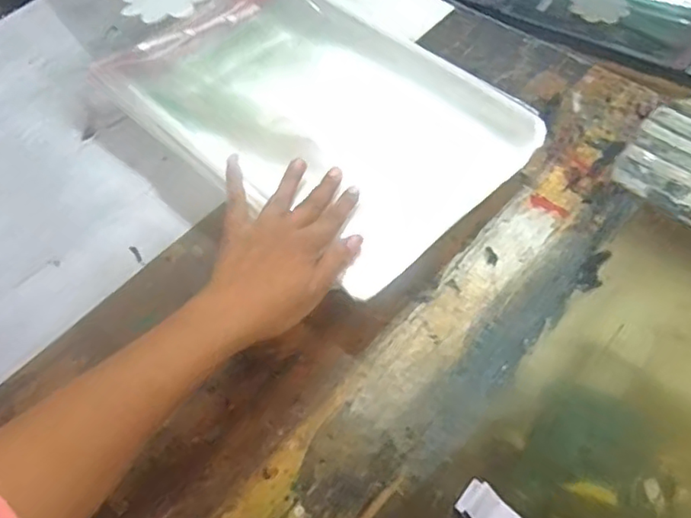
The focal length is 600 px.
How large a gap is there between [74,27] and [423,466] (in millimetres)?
682

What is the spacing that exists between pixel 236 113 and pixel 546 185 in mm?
336

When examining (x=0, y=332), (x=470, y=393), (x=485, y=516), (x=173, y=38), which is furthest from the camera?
(x=173, y=38)

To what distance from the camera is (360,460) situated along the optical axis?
0.48 m

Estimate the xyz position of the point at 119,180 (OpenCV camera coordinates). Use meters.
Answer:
(-0.240, -0.084, 0.635)

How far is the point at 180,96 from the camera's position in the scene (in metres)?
0.66

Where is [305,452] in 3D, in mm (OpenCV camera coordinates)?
(-32, 154, 488)

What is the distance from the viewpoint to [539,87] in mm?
699

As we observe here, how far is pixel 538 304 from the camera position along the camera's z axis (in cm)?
54.6

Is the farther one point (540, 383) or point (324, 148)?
point (324, 148)

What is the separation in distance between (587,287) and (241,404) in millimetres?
325

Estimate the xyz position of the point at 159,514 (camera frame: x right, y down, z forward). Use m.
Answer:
(-0.143, 0.196, 0.470)

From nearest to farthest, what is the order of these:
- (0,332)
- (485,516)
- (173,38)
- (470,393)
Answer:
(485,516), (470,393), (0,332), (173,38)

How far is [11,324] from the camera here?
56.0 cm

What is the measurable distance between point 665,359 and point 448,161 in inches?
10.25

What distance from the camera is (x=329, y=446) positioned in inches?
19.27

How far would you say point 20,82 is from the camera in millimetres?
727

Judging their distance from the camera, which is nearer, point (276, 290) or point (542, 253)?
point (276, 290)

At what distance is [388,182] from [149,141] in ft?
0.87

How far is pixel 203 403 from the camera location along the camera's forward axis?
1.670 ft

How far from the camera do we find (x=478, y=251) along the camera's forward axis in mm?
577

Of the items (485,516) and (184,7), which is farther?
(184,7)

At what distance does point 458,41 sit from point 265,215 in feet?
1.29
